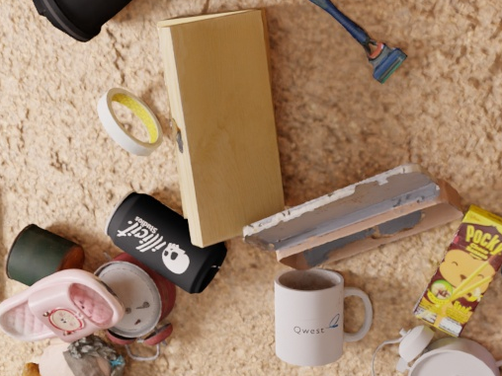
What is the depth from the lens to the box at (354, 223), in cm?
102.1
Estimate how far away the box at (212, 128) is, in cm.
106.2
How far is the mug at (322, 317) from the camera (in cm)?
111.4
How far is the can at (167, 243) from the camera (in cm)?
116.8
